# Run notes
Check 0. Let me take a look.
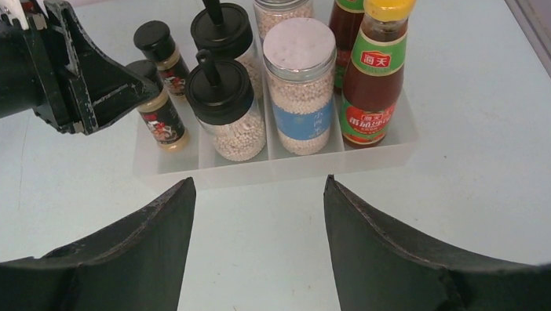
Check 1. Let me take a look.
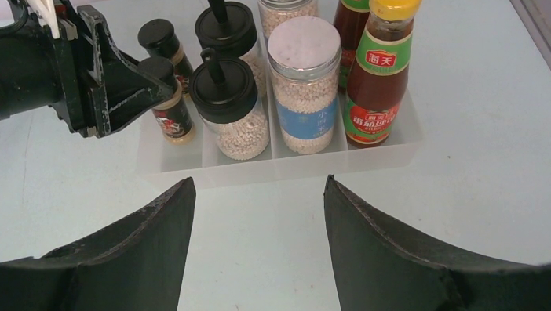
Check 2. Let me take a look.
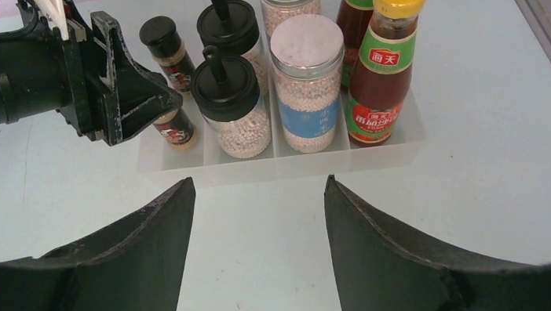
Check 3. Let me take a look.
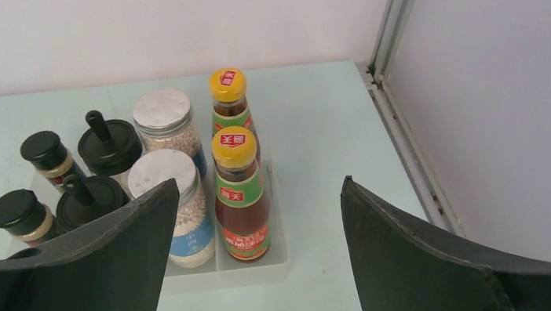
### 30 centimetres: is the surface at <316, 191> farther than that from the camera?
Yes.

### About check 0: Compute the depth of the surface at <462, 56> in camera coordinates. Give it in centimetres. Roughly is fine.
Around 43 centimetres.

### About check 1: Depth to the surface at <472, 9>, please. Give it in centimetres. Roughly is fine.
Around 45 centimetres.

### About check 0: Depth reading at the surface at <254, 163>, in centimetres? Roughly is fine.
Around 33 centimetres.

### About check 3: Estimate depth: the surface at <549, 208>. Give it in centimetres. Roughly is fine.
Around 33 centimetres.

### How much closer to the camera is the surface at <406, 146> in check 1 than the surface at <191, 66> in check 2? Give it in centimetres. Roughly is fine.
8 centimetres.

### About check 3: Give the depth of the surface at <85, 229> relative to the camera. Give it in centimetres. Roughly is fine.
Around 9 centimetres.

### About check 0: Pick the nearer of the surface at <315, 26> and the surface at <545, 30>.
The surface at <315, 26>.

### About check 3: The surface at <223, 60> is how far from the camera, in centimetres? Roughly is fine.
Around 58 centimetres.

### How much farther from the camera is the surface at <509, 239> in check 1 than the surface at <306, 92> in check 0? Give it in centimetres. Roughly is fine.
5 centimetres.

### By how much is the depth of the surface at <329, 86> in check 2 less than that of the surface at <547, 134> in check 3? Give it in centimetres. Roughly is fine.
4 centimetres.

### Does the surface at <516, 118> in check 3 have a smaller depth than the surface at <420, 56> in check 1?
Yes.

